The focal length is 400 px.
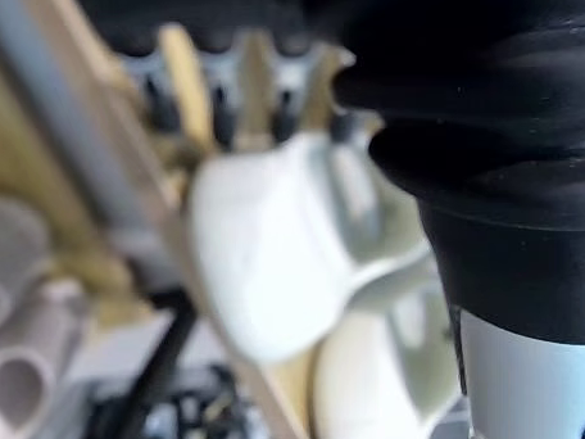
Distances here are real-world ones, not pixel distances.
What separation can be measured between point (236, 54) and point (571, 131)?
12.1 centimetres

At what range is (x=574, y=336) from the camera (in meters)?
0.085

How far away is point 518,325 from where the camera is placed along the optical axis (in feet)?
0.292

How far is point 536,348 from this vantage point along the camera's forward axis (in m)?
0.090

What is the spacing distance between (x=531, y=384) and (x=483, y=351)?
0.041ft

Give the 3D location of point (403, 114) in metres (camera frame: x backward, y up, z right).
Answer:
(-0.071, 0.018, 0.019)

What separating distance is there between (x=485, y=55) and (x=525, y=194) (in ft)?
0.074

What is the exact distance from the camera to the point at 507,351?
96mm

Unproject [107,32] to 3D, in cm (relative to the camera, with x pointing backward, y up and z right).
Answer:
(-11.8, 5.7, -5.6)

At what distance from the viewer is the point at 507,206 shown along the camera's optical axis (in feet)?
0.222

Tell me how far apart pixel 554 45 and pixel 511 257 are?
40mm

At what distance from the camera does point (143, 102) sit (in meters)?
0.165

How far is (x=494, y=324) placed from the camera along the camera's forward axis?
9.4 cm

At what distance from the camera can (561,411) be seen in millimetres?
105

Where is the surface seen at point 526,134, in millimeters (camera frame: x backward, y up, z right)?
(-63, 13, 35)

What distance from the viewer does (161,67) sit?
0.146m
